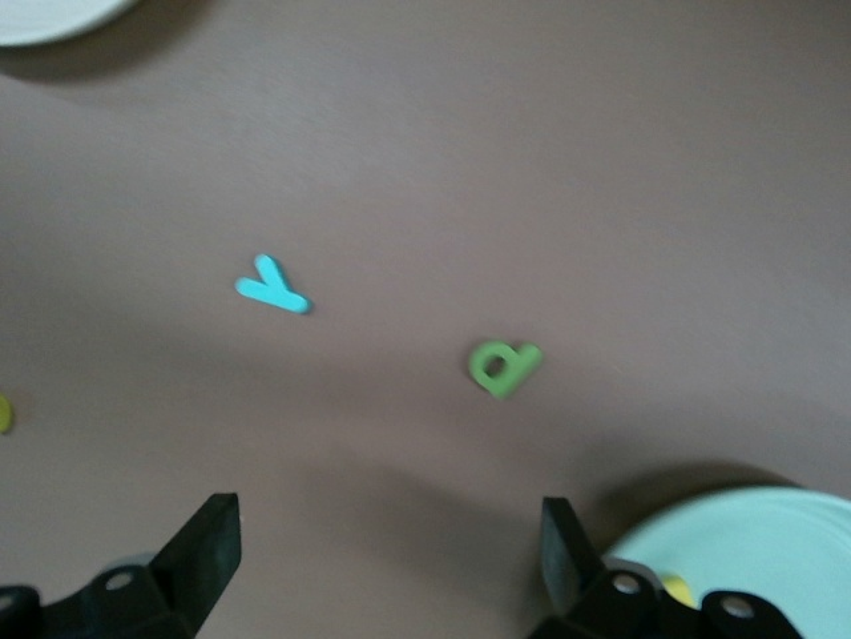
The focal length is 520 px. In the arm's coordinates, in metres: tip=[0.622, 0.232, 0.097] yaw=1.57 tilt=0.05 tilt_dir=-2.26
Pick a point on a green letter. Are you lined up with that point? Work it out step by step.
Green letter: pixel (503, 366)
Where the gripper would land: (413, 420)
Error right in the picture: about 0.045 m
Error up in the picture: about 0.028 m
Picture right, in the arm's axes = (cos(yaw), sin(yaw)) = (cos(1.57), sin(1.57)) = (0.001, 1.000)
Picture up, in the arm's axes = (-sin(yaw), cos(yaw)) = (-1.000, 0.001)
Move = error right * picture right + error up * picture up = 0.045 * (0.001, 1.000) + 0.028 * (-1.000, 0.001) = (-0.028, 0.045) m
New position = tip + move = (0.622, 0.232) + (-0.028, 0.045) = (0.594, 0.277) m
Distance to move = sqrt((-0.028)^2 + 0.045^2) = 0.053 m
Lined up (within 0.02 m)? 0.053 >= 0.02, so no
